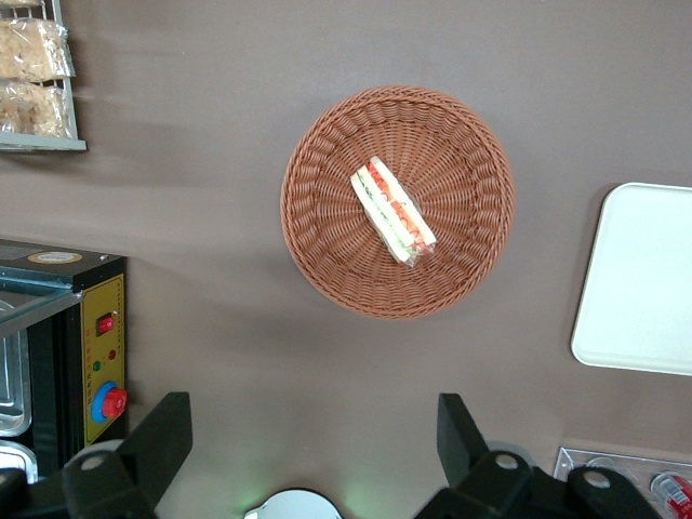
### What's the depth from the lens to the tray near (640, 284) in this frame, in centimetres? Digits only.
59

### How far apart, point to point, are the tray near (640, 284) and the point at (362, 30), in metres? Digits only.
0.51

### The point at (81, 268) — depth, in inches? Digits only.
21

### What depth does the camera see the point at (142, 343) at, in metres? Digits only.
0.65

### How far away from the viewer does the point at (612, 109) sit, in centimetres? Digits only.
54

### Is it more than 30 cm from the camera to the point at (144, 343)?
Yep

